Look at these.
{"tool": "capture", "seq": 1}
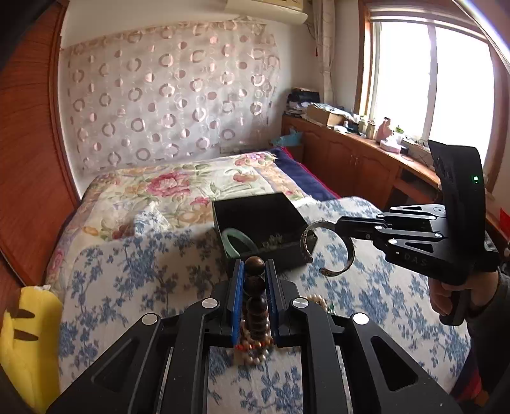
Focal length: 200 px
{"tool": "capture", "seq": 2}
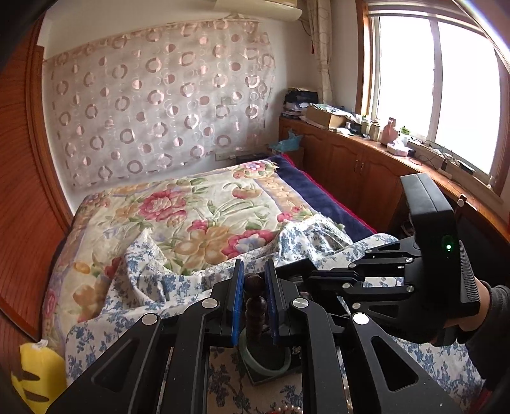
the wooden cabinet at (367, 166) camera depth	123.0 cm
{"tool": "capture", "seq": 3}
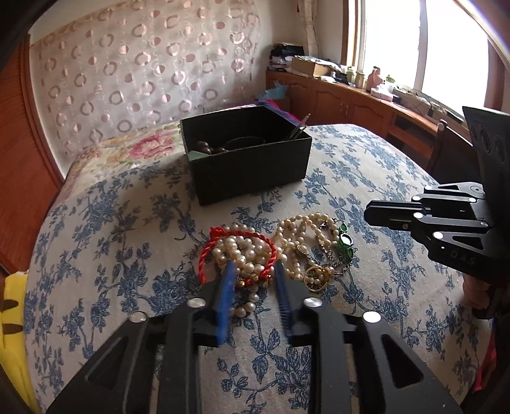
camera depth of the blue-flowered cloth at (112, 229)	17.8 cm
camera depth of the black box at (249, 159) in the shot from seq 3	17.8 cm
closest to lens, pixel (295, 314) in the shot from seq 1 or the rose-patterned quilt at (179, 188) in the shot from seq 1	Pixel (295, 314) in the shot from seq 1
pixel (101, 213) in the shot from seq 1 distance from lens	75.2 cm
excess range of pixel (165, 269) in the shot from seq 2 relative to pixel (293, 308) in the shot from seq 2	52.6 cm
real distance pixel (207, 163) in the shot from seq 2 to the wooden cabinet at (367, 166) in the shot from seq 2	152.0 cm
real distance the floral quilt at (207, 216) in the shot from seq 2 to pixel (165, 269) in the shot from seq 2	34.6 cm
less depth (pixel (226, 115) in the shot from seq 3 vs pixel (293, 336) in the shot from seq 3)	Pixel (293, 336) in the shot from seq 3
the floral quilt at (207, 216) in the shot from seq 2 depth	88.8 cm
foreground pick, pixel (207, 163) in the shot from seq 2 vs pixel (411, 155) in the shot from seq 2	Pixel (411, 155) in the shot from seq 2
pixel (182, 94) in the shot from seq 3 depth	158.7 cm
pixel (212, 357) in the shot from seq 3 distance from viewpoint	10.6 cm
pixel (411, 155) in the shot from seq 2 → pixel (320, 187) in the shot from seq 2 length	86.3 cm
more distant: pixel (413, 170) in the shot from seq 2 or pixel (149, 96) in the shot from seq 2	Pixel (149, 96) in the shot from seq 2
